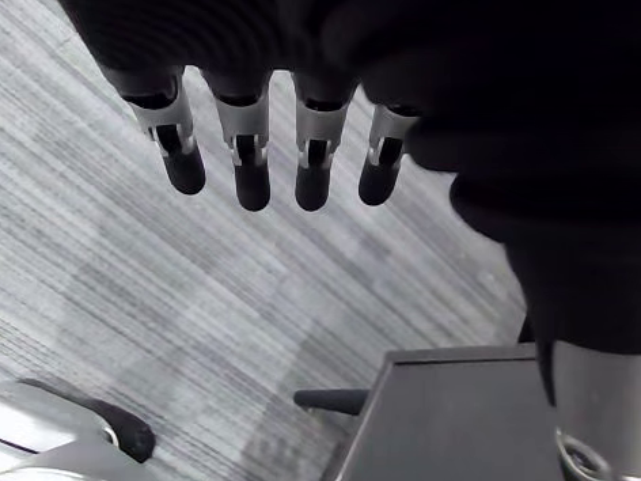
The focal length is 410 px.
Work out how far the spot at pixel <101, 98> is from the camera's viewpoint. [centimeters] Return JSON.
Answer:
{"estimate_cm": 58.8}
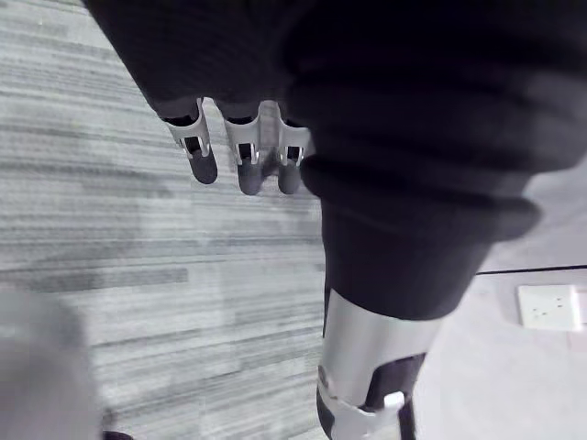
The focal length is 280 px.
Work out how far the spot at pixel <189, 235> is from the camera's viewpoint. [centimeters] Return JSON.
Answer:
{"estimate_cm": 55.8}
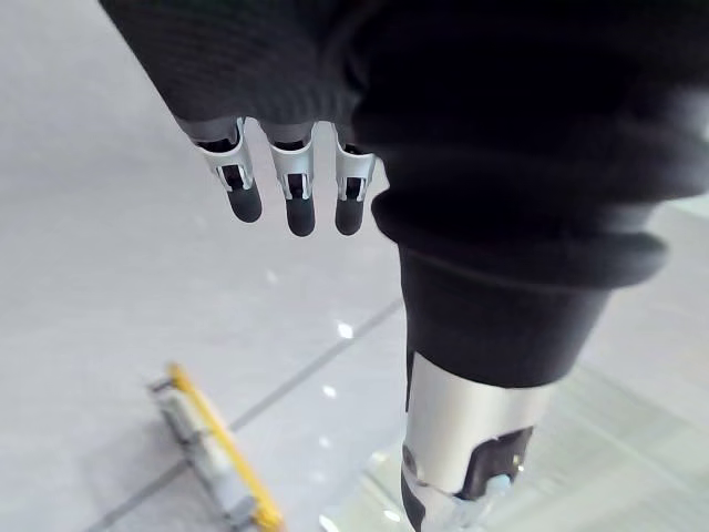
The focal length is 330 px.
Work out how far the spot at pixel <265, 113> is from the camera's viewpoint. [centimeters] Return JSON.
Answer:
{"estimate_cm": 6.6}
